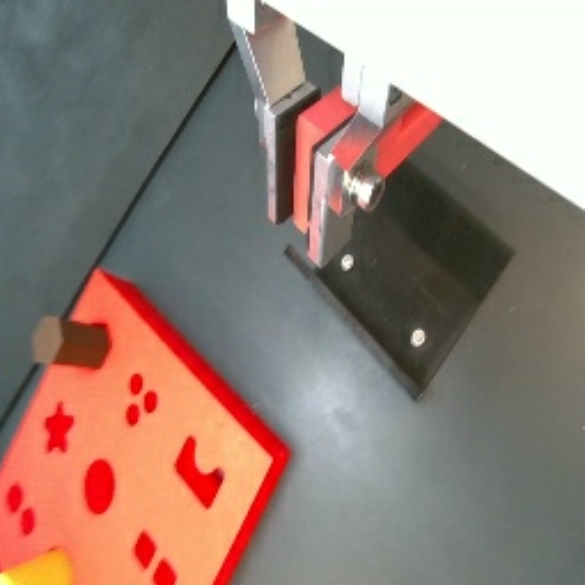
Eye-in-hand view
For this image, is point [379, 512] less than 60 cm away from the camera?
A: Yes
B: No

A

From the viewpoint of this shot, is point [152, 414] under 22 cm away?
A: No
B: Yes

A

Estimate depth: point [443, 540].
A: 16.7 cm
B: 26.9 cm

B

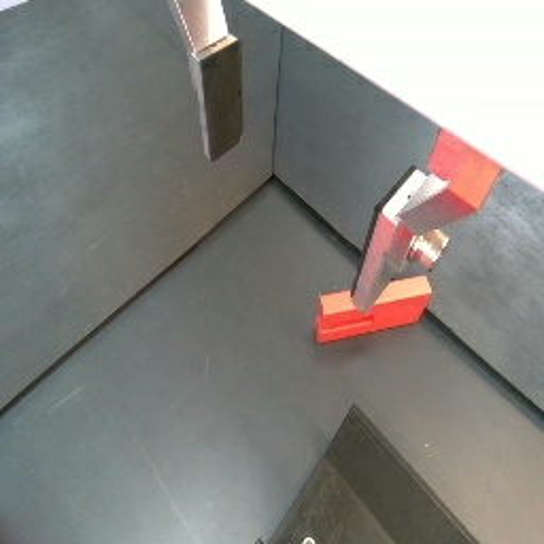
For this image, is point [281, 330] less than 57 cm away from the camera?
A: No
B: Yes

B

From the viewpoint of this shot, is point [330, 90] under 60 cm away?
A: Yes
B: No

A

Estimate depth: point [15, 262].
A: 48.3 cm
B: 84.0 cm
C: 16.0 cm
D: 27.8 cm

D

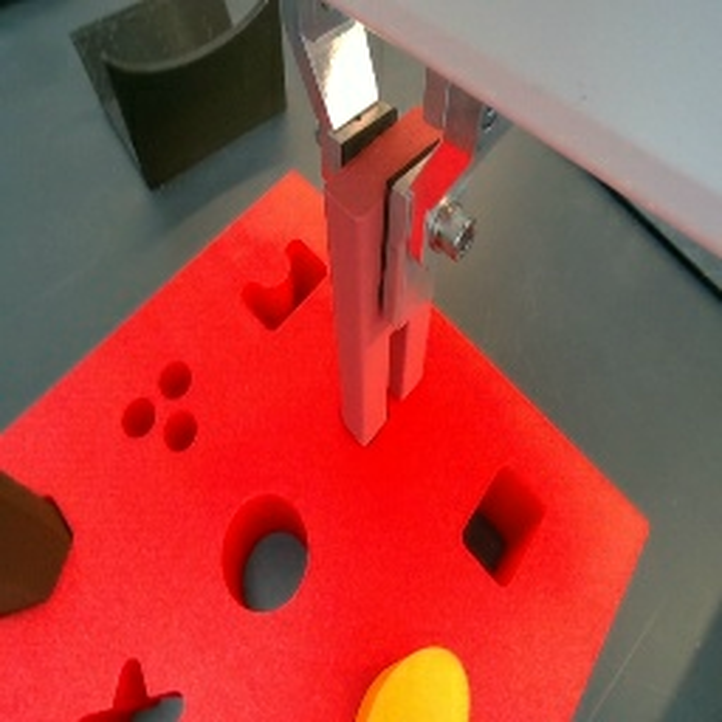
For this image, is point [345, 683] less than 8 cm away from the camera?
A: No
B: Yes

A

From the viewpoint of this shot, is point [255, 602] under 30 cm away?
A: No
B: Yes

B

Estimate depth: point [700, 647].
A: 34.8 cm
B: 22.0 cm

B

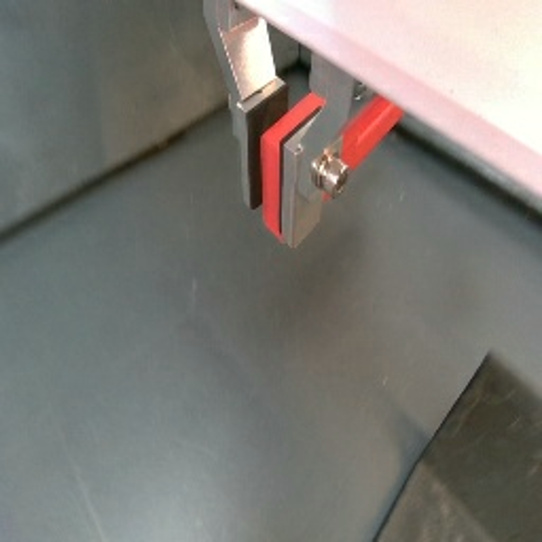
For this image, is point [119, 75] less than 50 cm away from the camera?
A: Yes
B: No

A

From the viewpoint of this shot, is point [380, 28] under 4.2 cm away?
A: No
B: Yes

A

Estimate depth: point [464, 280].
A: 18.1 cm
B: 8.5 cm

A

